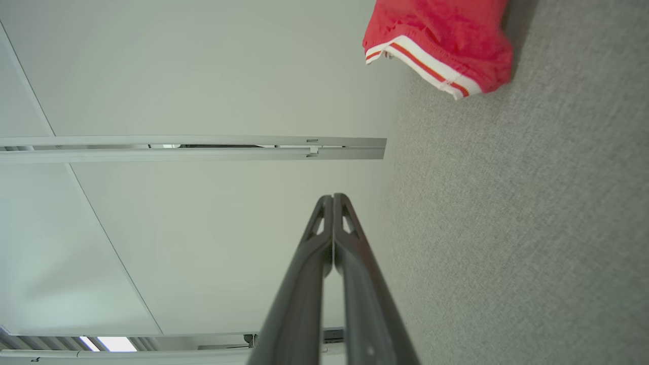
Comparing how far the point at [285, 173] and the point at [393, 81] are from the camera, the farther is the point at [285, 173].
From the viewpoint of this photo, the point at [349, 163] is 82.7 cm away.
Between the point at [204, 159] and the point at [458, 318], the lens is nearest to the point at [458, 318].
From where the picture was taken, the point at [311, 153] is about 80.2 cm away.
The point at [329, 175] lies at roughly 84.8 cm from the camera.
